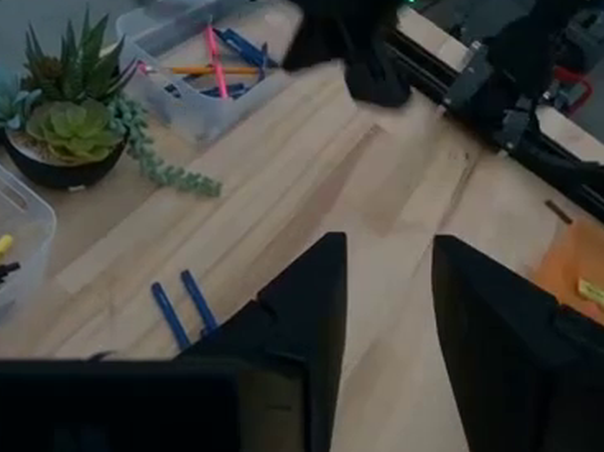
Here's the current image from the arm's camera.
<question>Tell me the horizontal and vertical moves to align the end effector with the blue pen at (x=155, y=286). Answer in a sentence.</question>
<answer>Move 7.0 inches left and 7.7 inches down.</answer>
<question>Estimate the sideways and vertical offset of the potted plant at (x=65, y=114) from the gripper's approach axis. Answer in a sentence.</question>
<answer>It's 9.7 inches left and 2.0 inches down in the gripper's frame.</answer>
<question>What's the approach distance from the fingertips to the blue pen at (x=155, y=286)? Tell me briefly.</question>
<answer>11.8 inches ahead.</answer>
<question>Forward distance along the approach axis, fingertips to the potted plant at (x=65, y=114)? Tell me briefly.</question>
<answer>Roughly 13.1 inches.</answer>
